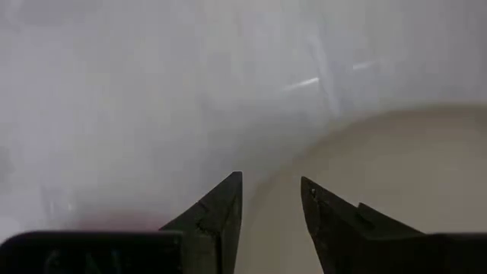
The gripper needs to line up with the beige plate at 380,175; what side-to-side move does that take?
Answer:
6.5 centimetres right
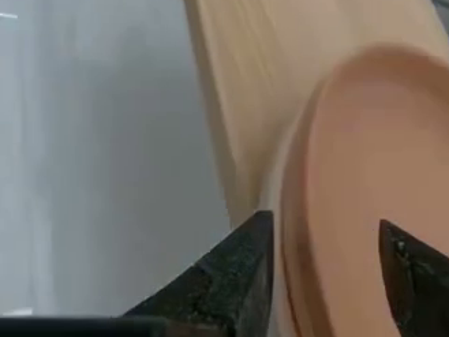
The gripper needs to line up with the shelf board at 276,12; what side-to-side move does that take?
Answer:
1.1 centimetres left
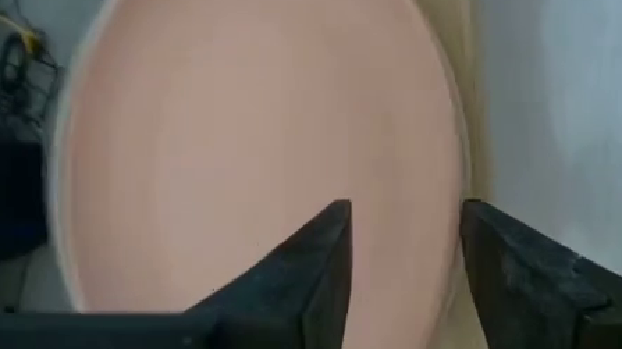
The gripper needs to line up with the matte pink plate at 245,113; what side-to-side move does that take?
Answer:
6.4 centimetres left
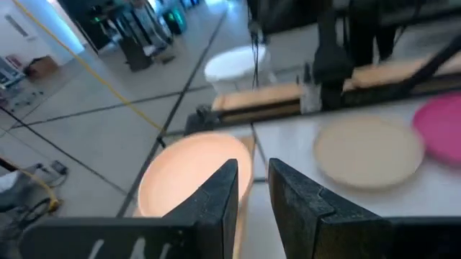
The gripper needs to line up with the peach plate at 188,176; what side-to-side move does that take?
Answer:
8.4 centimetres left
